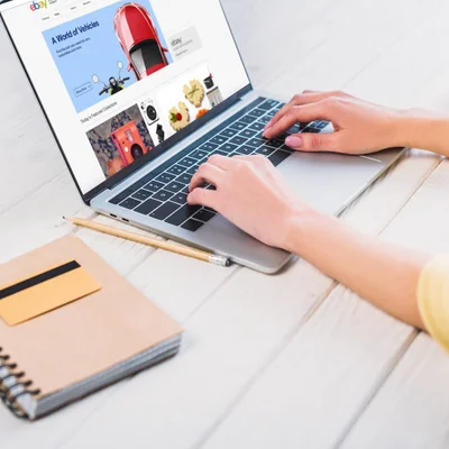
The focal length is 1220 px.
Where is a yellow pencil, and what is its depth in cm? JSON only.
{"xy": [153, 241], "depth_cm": 108.0}
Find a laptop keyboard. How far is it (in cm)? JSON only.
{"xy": [185, 164], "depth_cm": 119.6}
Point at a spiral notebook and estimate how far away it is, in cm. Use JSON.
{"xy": [53, 326], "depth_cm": 96.1}
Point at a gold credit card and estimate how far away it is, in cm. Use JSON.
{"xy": [43, 293], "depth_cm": 99.6}
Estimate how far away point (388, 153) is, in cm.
119.3
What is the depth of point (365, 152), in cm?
118.9
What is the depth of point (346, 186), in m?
1.14
